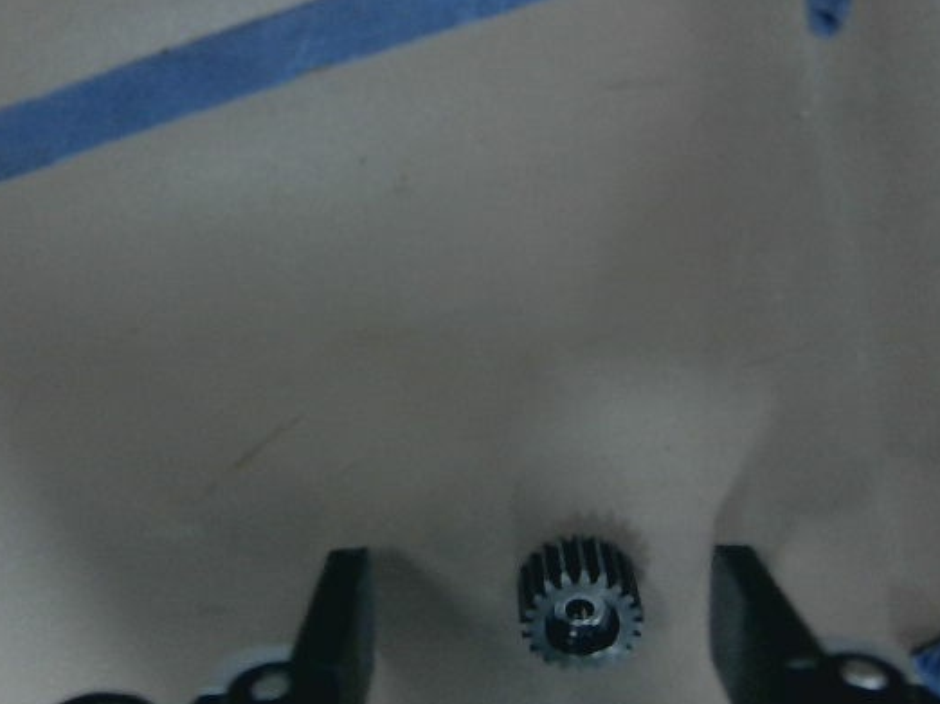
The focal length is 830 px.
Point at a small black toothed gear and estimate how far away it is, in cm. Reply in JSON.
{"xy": [582, 616], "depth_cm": 15.0}
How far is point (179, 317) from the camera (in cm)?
13.9
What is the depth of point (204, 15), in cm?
12.3
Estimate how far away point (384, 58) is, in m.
0.125
